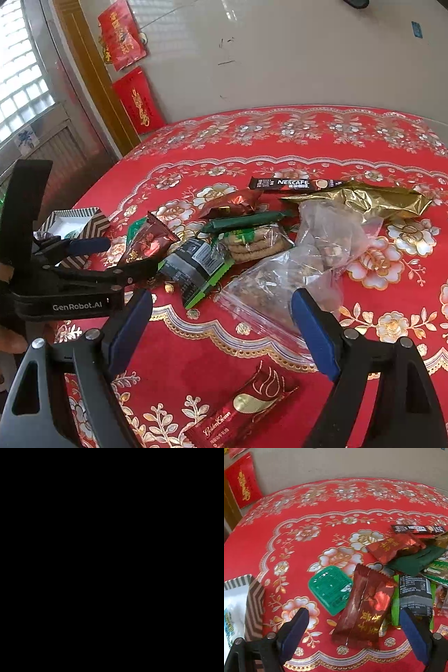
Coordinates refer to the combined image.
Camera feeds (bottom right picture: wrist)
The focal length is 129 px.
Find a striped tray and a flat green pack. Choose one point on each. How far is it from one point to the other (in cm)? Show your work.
Striped tray: pixel (254, 600), depth ≈ 11.9 cm
Flat green pack: pixel (330, 589), depth ≈ 13.8 cm
Gap across the image ≈ 9.5 cm
Depth gap = 13.8 - 11.9 = 1.9 cm
Total distance = sqrt(gap across the image^2 + depth gap^2) = sqrt(9.5^2 + 1.9^2) = 9.7 cm
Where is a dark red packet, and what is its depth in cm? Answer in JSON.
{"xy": [366, 608], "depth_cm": 11.3}
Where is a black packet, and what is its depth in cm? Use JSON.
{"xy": [415, 595], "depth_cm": 11.9}
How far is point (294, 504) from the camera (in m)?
0.290
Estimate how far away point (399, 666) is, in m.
0.107
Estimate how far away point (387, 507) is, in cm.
27.1
